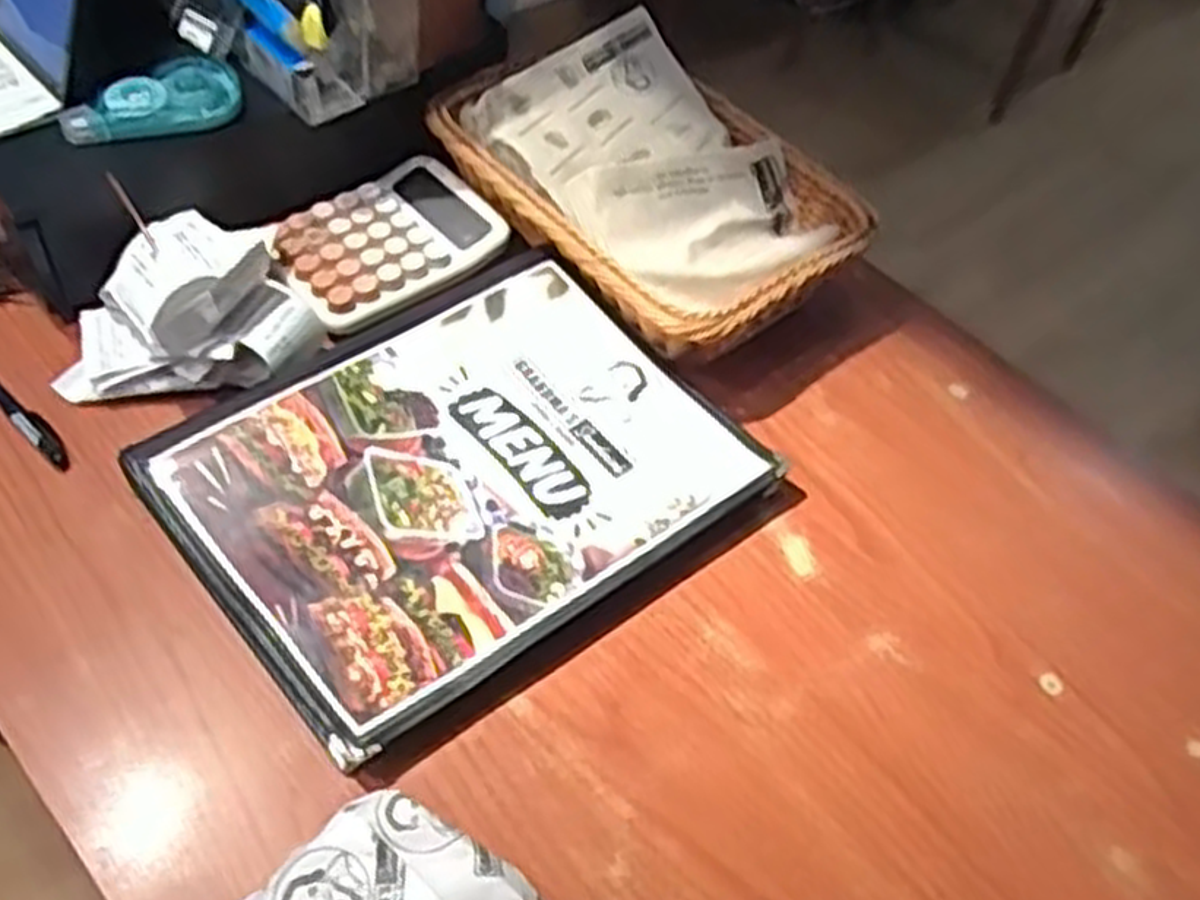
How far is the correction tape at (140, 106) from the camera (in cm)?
71.2
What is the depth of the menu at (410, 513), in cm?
66.0
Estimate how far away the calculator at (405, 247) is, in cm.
76.4
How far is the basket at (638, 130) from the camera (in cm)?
77.0
